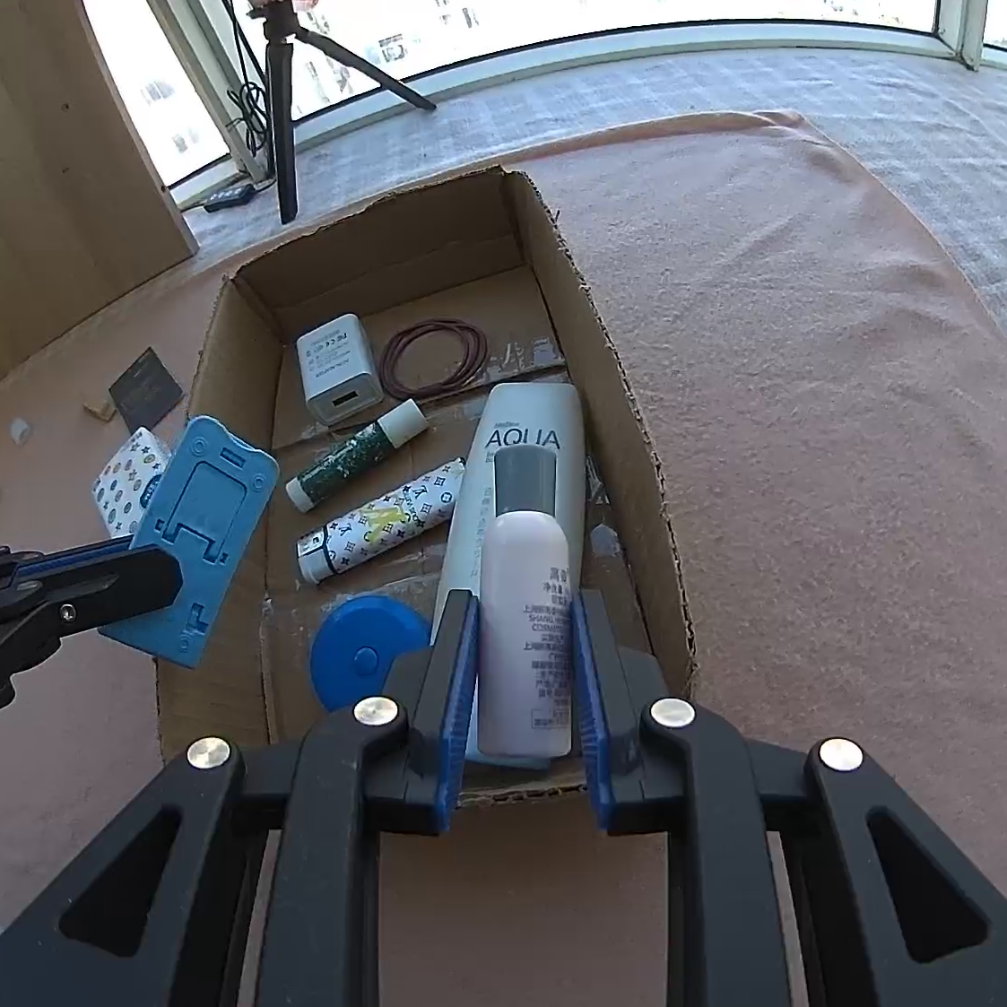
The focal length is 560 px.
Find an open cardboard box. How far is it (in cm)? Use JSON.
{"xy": [646, 488], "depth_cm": 16.0}
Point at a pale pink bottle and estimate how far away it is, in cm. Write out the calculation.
Pixel: (525, 622)
Edge pixels: (480, 600), (569, 601)
Size in pixels = √((569 − 480)² + (601 − 600)²) = 89 px
Physical size ≈ 1.9 cm
Depth = focal length × physical size ÷ size in pixels = 560 × 1.9 ÷ 89 = 12.0 cm
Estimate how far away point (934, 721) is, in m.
0.145
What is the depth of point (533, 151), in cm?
36.5
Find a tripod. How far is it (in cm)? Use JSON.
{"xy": [281, 91], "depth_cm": 34.5}
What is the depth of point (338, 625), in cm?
19.1
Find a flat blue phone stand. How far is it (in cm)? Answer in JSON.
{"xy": [198, 533], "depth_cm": 15.1}
